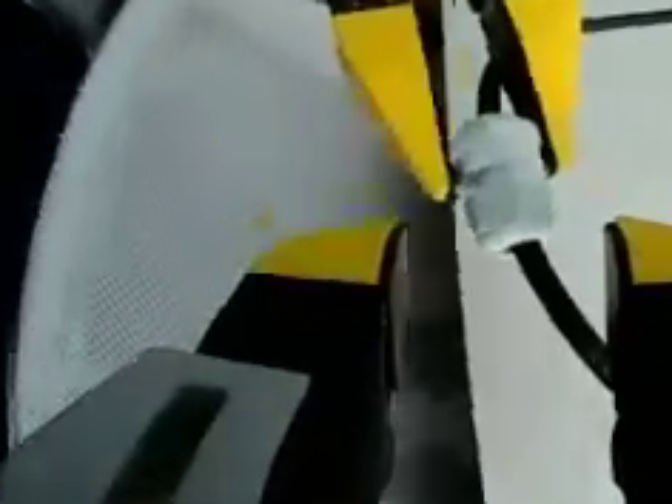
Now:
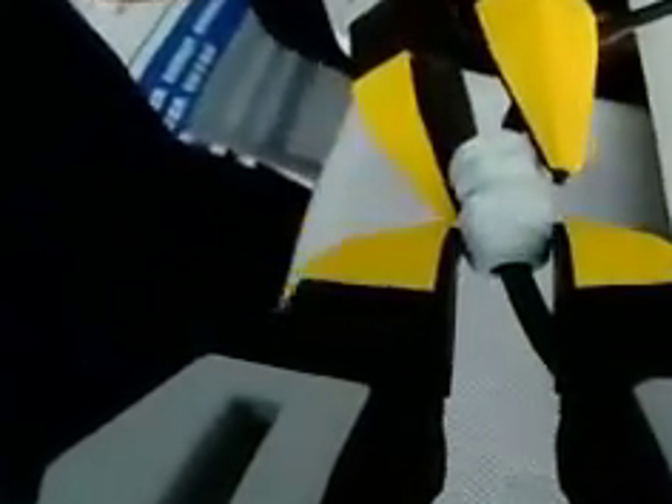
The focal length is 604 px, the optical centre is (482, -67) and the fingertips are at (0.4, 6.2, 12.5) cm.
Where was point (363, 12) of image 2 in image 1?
out of view
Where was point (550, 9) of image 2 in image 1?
[574, 27]
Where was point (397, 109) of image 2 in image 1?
[394, 63]
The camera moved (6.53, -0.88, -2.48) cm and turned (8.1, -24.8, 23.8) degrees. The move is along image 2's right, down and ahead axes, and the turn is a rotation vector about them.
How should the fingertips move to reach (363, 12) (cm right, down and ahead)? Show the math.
In image 1: out of view, so can't triangulate
Depth by eye ~ 17.3 cm
Right of the camera = (x - centre x) * depth / focal length = (363 - 482) * 17.3 / 604 = -3.4 cm
Down from the camera = (y - centre y) * depth / focal length = (12 - (-67)) * 17.3 / 604 = 2.3 cm
From the fingertips = (right, down, depth) - fingertips = (-3.4, 2.3, 17.3) - (0.4, 6.2, 12.5) = (-3.8, -3.9, 4.8) cm
Is that point where the fingertips would close? no
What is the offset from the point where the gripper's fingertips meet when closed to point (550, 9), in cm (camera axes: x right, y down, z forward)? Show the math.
In image 1: (574, 27)
Lens distortion: small
With the camera's turn undone = (574, 27) rotated by (-8.1, 24.8, -23.8) degrees = (943, 25)
Disparity in x = 943 - 550 = 393 px
Pixels from centre = 943 - 482 = 461 px
Depth = (focal length * move right - pixels from centre * move ahead) / disparity = (604 * 6.53 - 461 * (-2.48)) / 393 = (3944.12 - (-1143.28)) / 393 = 5087.4 / 393 = 12.9 cm
Right of the camera = (x - centre x) * depth / focal length = (550 - 482) * 12.9 / 604 = 1.5 cm
Down from the camera = (y - centre y) * depth / focal length = (9 - (-67)) * 12.9 / 604 = 1.6 cm
From the fingertips = (right, down, depth) - fingertips = (1.5, 1.6, 12.9) - (0.4, 6.2, 12.5) = (1.1, -4.6, 0.4) cm
Is that point where the fingertips would close? no
